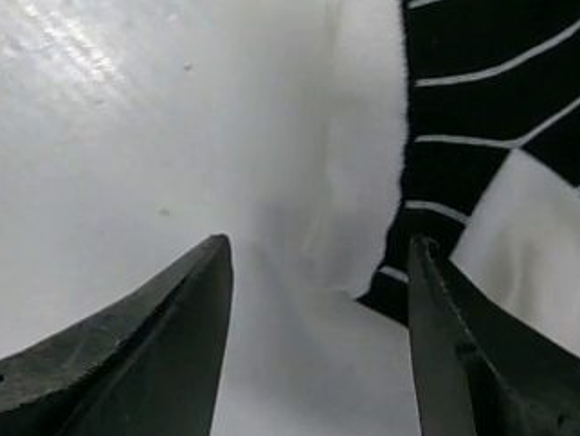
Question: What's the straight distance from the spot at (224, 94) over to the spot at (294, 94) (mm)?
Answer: 16 millimetres or so.

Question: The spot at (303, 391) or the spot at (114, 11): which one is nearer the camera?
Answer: It looks like the spot at (114, 11) is nearer.

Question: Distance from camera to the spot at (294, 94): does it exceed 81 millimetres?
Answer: Yes.

